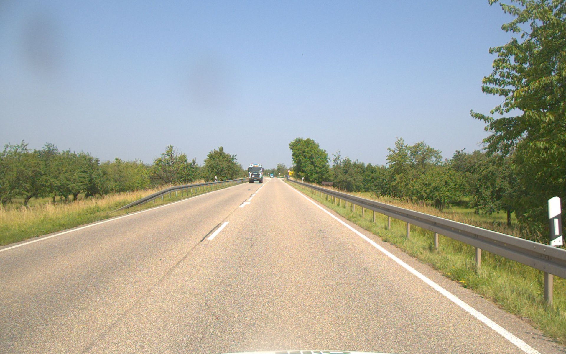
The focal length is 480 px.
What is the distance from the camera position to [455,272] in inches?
289

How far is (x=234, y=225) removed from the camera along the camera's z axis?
1415cm

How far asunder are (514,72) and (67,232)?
456 inches

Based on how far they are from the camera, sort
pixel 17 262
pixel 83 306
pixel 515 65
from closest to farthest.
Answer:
1. pixel 83 306
2. pixel 17 262
3. pixel 515 65

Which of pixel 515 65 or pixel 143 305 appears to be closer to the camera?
pixel 143 305

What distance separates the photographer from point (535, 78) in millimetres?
10129

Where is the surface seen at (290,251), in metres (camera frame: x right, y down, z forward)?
(0.05, 1.47, 9.50)

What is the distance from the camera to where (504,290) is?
6.24 m

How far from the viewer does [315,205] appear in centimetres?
2488

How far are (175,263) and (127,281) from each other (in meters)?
1.46

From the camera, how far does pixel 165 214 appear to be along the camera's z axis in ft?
59.6

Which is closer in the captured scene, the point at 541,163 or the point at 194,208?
the point at 541,163

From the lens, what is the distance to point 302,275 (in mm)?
7281

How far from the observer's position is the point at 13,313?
520 cm

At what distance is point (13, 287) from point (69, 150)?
56.8 metres

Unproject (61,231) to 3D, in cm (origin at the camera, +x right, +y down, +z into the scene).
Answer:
(-600, 146, 1263)

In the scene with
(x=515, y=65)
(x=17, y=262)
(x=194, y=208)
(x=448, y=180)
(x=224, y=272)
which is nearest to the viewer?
(x=224, y=272)

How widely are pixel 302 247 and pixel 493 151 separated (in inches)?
250

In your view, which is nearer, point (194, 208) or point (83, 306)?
point (83, 306)

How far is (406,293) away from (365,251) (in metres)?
3.37

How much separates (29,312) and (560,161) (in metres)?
9.34

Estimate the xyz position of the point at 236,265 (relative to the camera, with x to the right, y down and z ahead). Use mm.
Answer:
(-870, 1477, 8114)

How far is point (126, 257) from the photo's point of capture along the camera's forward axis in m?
8.76
